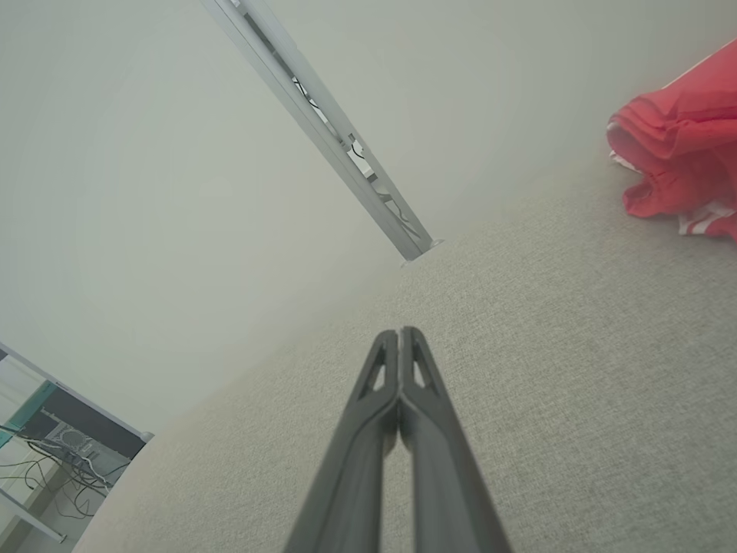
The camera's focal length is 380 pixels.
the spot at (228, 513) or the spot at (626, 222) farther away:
spot at (228, 513)
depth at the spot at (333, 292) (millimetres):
846
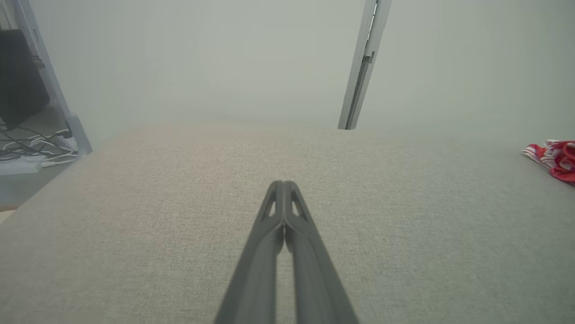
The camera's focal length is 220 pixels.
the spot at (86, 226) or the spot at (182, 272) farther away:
spot at (86, 226)
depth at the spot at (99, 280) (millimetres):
169
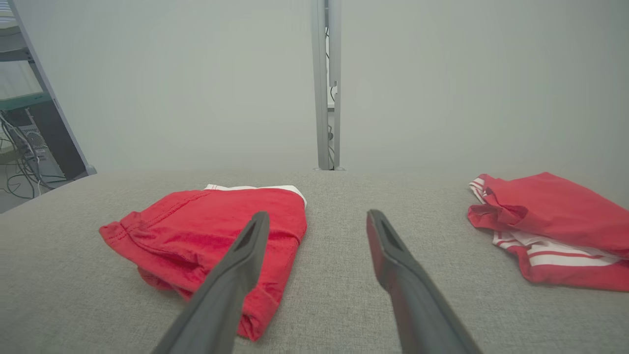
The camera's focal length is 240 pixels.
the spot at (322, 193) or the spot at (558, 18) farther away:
spot at (558, 18)
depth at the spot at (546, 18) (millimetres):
527
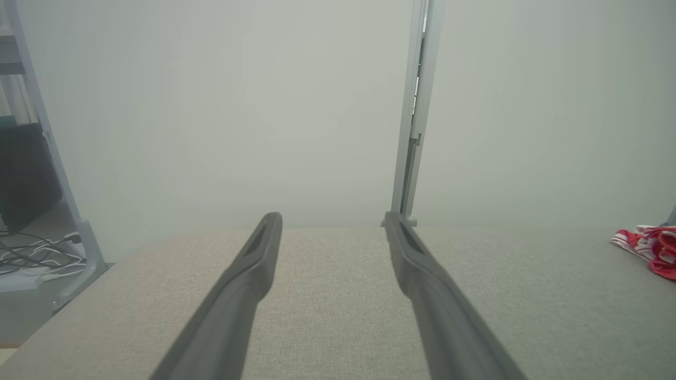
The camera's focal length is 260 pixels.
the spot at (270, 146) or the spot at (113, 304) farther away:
spot at (270, 146)
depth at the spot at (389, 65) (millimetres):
651
